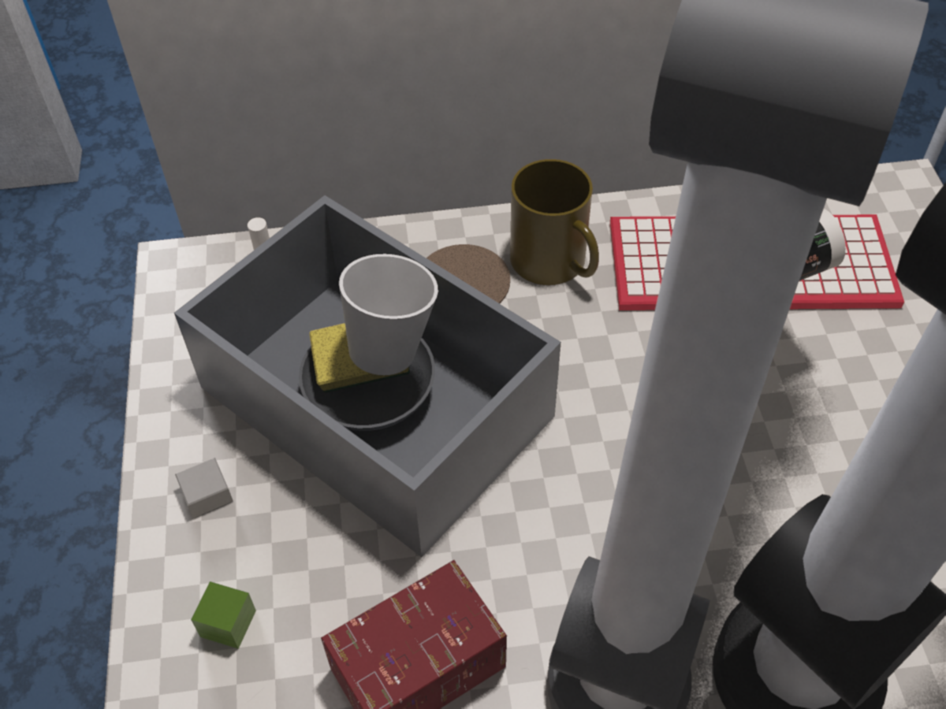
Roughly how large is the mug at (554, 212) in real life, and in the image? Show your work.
Physical size ~ 13.4 cm
Opposite edges: (554, 159), (554, 284)
Size in the image = 284 - 159 = 125 px
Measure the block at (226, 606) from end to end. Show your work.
Physical size ~ 4.8 cm
Opposite edges: (211, 640), (235, 588)
Size in the image = sqrt((235 - 211)**2 + (640 - 588)**2) = 57 px
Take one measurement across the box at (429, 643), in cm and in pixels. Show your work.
Physical size ~ 13.1 cm
Opposite edges: (344, 693), (488, 609)
Size in the image = sqrt((488 - 344)**2 + (693 - 609)**2) = 167 px
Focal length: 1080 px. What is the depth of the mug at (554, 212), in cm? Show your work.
Distance from the camera = focal length * physical size / size in the image = 1080 * 13.4 / 125 = 115.8 cm
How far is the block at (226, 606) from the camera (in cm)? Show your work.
Distance from the camera = focal length * physical size / size in the image = 1080 * 4.8 / 57 = 90.9 cm
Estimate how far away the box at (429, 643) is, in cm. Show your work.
Distance from the camera = focal length * physical size / size in the image = 1080 * 13.1 / 167 = 84.7 cm
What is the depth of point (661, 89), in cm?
45.9
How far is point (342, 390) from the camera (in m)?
1.08
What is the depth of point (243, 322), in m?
1.08
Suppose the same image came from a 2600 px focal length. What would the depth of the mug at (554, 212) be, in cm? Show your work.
Distance from the camera = focal length * physical size / size in the image = 2600 * 13.4 / 125 = 278.7 cm
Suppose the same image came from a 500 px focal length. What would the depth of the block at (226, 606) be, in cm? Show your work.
Distance from the camera = focal length * physical size / size in the image = 500 * 4.8 / 57 = 42.1 cm
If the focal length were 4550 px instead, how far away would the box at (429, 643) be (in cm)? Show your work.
Distance from the camera = focal length * physical size / size in the image = 4550 * 13.1 / 167 = 356.9 cm
